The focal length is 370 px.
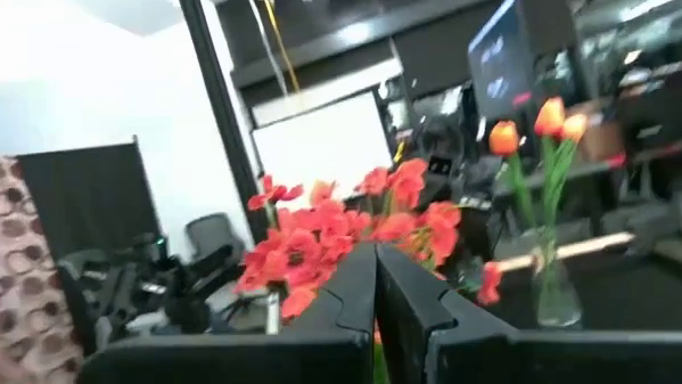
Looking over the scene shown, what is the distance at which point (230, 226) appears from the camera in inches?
152.00

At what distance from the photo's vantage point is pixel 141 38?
350.9 centimetres

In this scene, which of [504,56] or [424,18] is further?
[424,18]

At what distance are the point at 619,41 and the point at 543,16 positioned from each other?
2.345ft

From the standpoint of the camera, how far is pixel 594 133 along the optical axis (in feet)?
6.896

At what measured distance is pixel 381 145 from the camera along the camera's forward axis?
10.932 feet

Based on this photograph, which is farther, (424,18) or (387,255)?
(424,18)

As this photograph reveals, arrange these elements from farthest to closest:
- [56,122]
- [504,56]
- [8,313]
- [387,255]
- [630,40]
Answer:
[630,40], [56,122], [8,313], [504,56], [387,255]

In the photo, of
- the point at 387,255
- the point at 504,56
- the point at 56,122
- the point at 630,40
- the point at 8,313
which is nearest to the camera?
the point at 387,255

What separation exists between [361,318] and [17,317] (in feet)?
8.007

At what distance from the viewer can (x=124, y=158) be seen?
98.69 inches

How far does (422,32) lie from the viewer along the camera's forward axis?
134.46 inches

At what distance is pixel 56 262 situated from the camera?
79.33 inches

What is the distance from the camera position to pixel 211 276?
0.929m

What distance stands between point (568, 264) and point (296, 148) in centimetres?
290.9

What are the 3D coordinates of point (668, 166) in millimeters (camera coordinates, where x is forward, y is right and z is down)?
(2415, 2185, -167)

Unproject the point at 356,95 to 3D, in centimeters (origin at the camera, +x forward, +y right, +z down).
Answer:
(336.3, 14.6, -88.1)

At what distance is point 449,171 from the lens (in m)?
0.622

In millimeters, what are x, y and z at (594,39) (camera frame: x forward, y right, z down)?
(3256, 2273, -1366)

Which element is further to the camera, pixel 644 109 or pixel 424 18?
pixel 424 18

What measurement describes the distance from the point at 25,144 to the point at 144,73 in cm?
122.9

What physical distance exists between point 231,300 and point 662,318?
373.3cm
